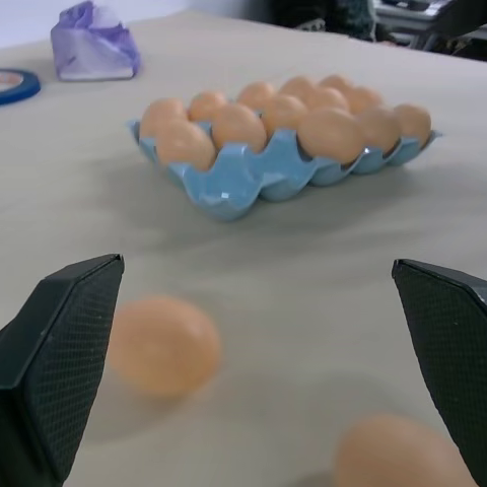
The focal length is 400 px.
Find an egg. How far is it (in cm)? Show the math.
Location: (164, 350)
Edge pixels: (156, 396), (174, 298)
Size in pixels = √((174 − 156)² + (396 − 298)²) = 100 px
Actual size ≈ 3.9 cm
Distance = focal length × actual size ÷ size in pixels = 400 × 3.9 ÷ 100 = 15.6 cm
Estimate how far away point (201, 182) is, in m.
0.257
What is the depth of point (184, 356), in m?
0.152
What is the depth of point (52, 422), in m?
0.064
